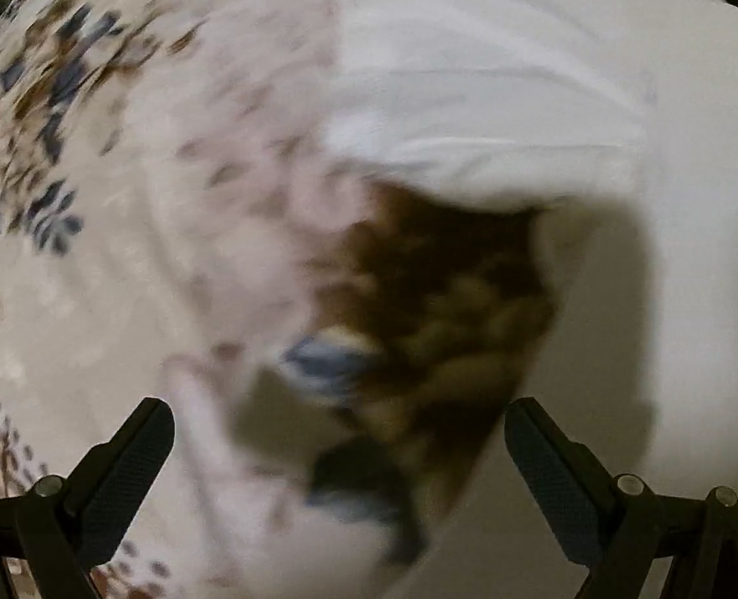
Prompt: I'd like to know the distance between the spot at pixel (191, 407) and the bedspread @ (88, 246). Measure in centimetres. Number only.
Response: 12

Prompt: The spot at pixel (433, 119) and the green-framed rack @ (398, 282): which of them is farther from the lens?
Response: not in this picture

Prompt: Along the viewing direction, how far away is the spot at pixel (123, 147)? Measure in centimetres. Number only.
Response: 19

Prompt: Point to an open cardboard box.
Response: open cardboard box not visible

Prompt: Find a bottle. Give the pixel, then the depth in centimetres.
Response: can't see any bottle

